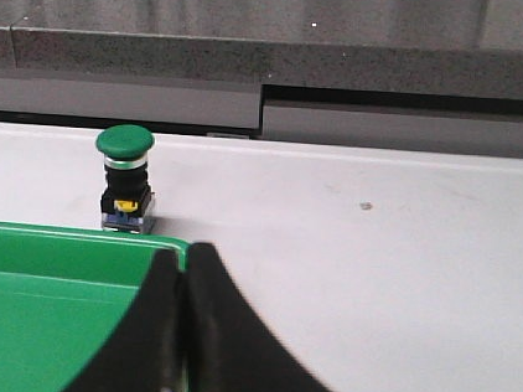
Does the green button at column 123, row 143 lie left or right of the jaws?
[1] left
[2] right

1

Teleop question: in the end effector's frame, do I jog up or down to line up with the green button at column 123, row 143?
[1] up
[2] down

2

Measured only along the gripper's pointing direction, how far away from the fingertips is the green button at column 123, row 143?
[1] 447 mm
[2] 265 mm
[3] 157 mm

2

